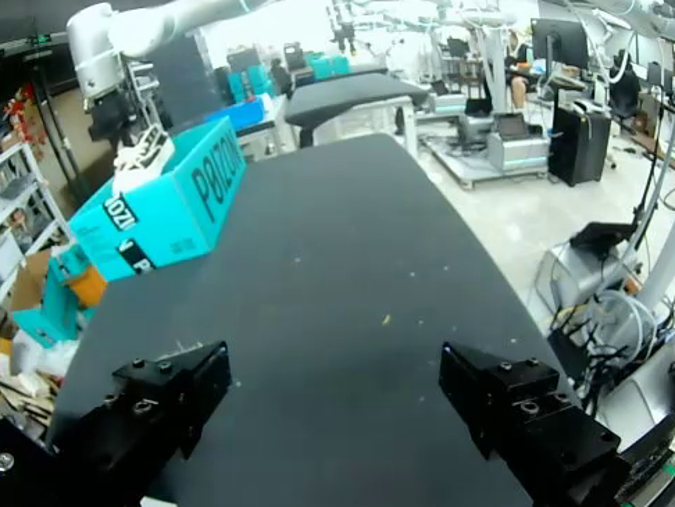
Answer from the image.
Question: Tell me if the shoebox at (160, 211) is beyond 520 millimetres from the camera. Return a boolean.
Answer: False

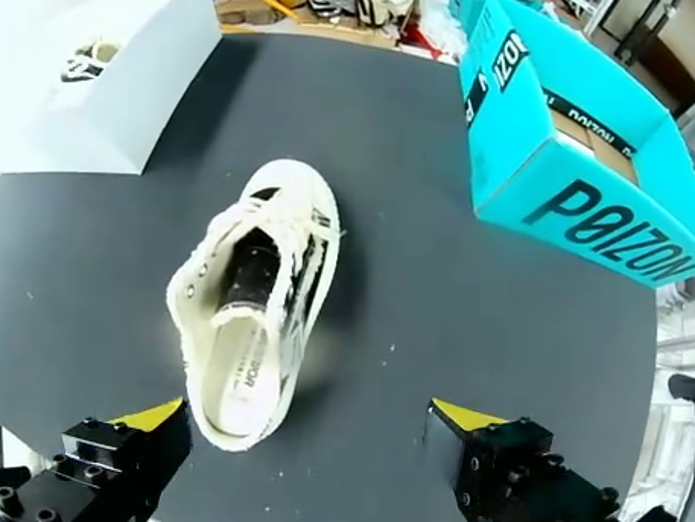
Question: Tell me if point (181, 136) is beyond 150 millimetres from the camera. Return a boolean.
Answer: True

